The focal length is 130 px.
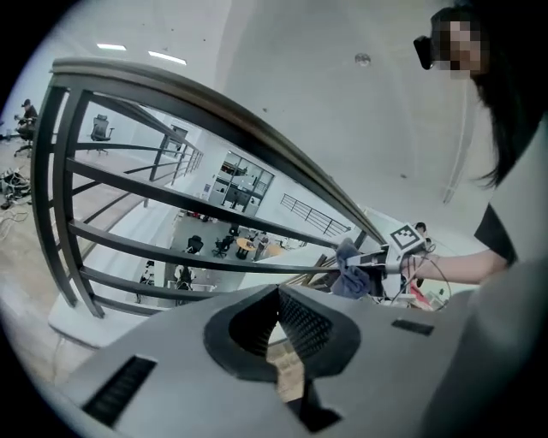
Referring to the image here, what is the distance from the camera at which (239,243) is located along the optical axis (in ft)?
19.536

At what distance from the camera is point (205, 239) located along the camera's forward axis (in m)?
6.091

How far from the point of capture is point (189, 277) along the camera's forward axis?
113.72 inches

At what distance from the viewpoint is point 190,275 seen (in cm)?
296.3

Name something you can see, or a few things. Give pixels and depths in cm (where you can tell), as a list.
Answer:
- cloth (350, 273): 26.9 cm
- handrail (258, 129)

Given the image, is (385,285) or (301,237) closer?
(385,285)

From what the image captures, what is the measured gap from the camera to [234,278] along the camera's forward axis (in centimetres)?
482.2

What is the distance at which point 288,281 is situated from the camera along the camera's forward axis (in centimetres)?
356.6

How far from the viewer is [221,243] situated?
513.2 centimetres

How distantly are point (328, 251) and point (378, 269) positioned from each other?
399.0 centimetres

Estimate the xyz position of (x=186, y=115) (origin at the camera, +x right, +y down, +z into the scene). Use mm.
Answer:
(-181, -211, 184)

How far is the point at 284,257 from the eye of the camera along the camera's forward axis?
300.6cm

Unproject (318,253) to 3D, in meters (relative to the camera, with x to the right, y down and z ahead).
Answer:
(1.207, 0.984, 3.660)

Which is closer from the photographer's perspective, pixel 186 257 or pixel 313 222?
pixel 186 257

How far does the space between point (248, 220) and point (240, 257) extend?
6374mm

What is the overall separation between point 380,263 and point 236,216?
0.401m

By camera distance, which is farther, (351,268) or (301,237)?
(301,237)

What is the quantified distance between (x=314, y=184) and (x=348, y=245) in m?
0.216
